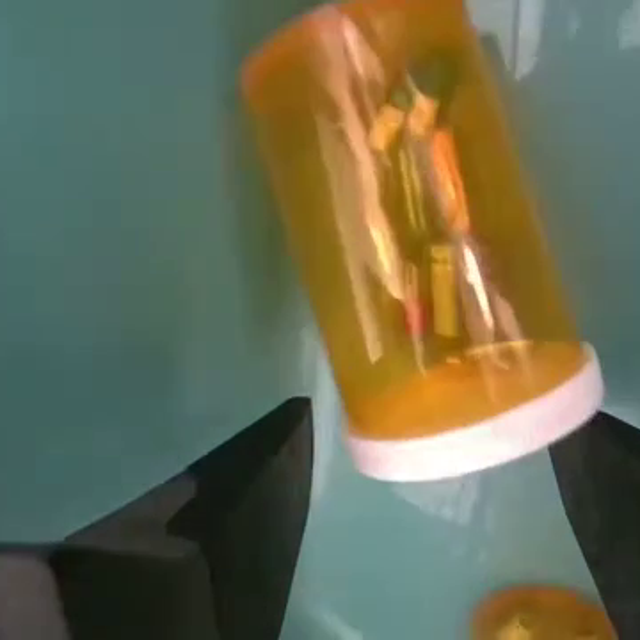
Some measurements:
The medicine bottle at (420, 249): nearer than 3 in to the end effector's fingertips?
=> Yes.
